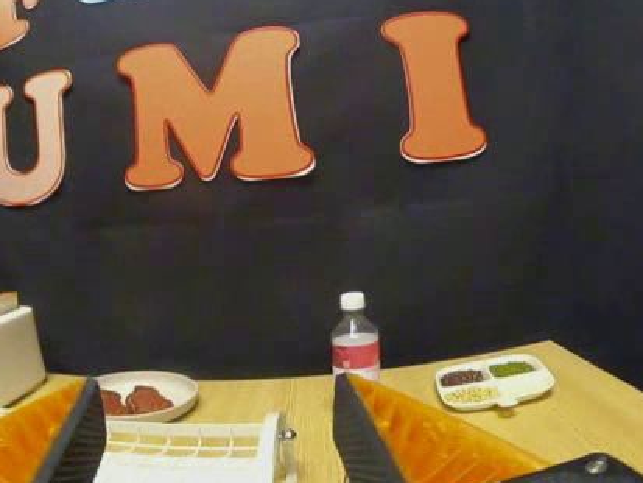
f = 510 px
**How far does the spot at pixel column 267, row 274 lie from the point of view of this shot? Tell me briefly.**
Depth: 34.5 inches.

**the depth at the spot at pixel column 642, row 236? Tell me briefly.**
The camera is 32.8 inches from the spot at pixel column 642, row 236.

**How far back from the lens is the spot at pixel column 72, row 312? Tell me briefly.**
Maybe 35.6 inches.

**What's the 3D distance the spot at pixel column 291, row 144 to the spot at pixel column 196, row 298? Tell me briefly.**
approx 13.9 inches

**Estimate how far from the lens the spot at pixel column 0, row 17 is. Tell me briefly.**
Somewhere near 34.5 inches.

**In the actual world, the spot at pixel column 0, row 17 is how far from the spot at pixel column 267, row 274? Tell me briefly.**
roughly 35.0 inches

